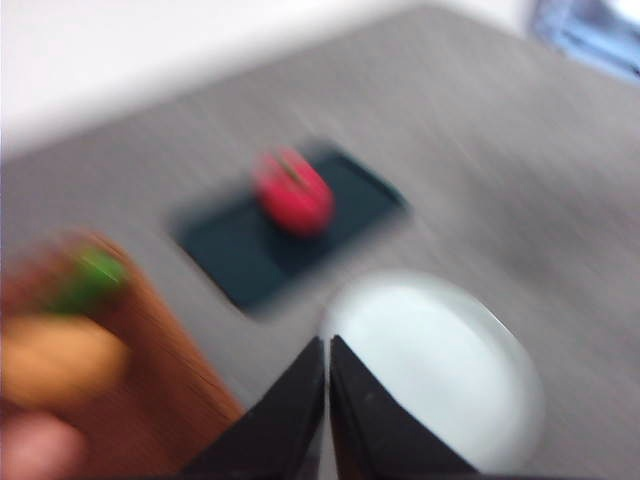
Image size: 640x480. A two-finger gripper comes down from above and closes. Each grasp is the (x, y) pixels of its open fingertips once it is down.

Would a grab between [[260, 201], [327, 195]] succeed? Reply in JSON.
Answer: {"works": true}

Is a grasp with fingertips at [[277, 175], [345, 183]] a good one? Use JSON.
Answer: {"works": false, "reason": "slips"}

